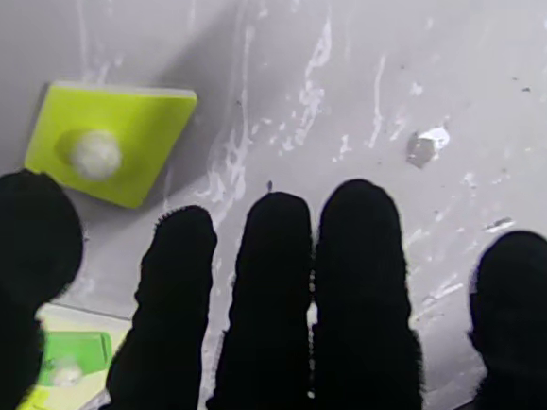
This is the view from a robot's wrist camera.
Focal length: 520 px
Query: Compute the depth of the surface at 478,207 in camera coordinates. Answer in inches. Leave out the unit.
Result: 9.5
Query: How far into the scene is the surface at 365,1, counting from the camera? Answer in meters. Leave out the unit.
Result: 0.143
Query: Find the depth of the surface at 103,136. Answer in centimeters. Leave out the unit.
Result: 14.3
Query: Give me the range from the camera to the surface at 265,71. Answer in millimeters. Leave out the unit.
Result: 148
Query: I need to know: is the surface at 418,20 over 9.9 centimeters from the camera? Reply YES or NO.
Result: YES.
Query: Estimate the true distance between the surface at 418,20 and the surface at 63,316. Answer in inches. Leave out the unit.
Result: 6.3
